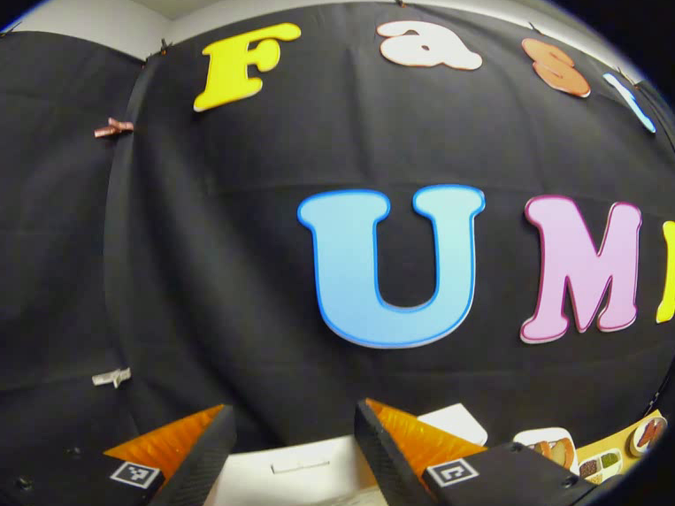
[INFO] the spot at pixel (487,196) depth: 44 centimeters
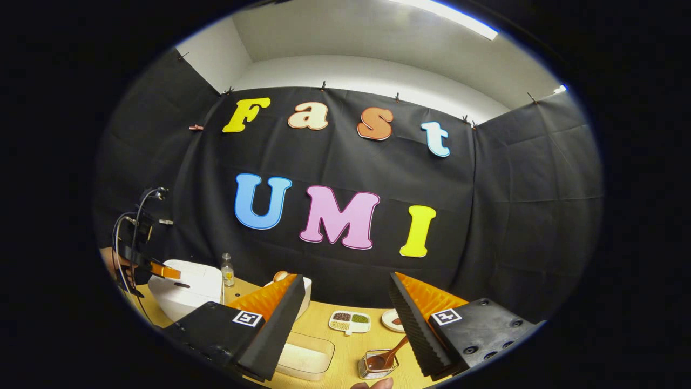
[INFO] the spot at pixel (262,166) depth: 80 centimeters
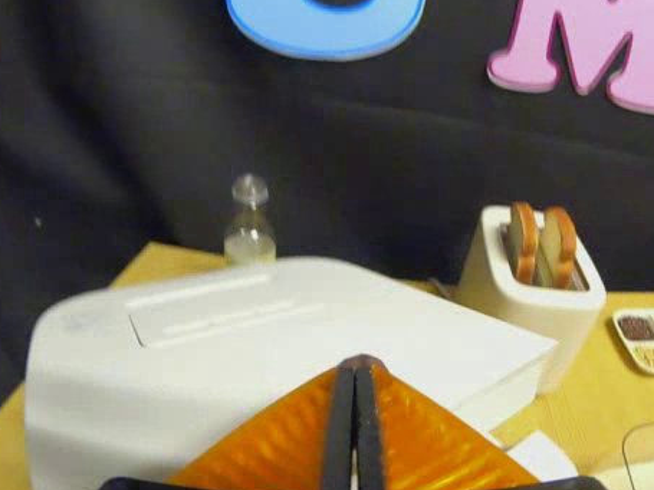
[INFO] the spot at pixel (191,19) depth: 53 centimeters
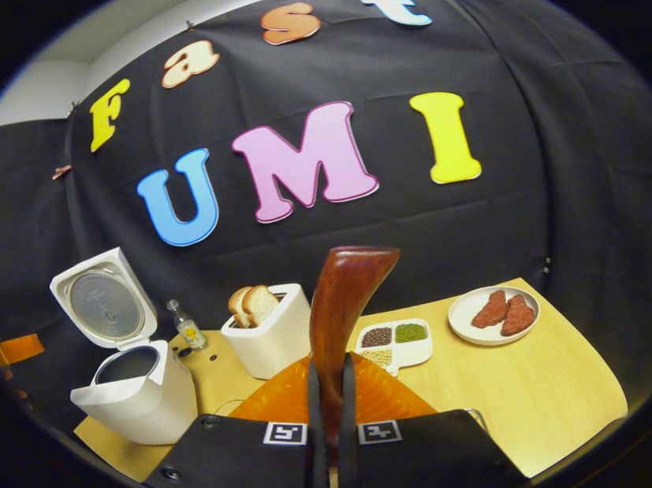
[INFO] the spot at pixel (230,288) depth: 78 centimeters
